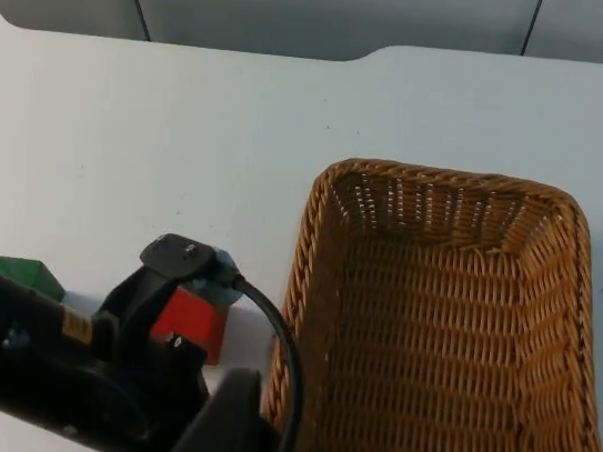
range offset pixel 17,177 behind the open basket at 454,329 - 3.8 inches
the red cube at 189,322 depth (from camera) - 18.2 inches
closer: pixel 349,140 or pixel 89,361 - pixel 89,361
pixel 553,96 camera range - 24.9 inches
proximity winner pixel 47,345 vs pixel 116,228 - pixel 47,345
